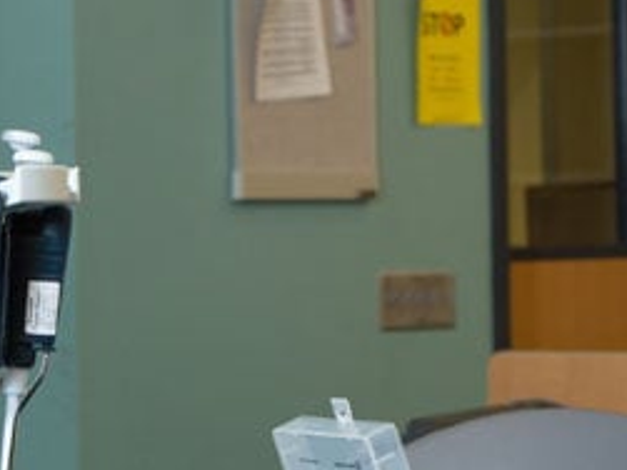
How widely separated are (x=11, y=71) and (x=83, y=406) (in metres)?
0.56

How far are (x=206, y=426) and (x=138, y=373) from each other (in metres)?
0.17

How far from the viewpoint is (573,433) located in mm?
2041

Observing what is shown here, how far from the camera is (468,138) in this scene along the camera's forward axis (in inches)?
164

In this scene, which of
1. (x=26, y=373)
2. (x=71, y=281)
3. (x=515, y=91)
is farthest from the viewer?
(x=515, y=91)

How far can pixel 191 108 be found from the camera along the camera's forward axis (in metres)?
3.73

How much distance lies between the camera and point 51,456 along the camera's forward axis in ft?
11.7

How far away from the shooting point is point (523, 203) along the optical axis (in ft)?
14.6

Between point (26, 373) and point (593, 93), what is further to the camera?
point (593, 93)

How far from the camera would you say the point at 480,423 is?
204 centimetres

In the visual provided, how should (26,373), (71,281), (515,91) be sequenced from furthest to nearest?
(515,91)
(71,281)
(26,373)

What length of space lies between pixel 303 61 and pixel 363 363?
549 mm

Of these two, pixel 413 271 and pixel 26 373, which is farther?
pixel 413 271

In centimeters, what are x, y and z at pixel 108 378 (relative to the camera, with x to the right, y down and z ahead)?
(-32, 23, 360)

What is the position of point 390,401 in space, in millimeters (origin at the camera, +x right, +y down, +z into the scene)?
(139, 299, 4030)

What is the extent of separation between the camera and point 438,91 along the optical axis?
411 cm

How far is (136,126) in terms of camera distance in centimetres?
365

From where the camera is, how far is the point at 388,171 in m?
4.03

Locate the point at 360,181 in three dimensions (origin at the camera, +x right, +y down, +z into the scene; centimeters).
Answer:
(8, -9, 396)

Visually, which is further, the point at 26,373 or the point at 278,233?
the point at 278,233

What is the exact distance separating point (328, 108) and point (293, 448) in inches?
96.5

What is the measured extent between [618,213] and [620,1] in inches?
17.6

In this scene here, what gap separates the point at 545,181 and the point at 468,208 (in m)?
0.41
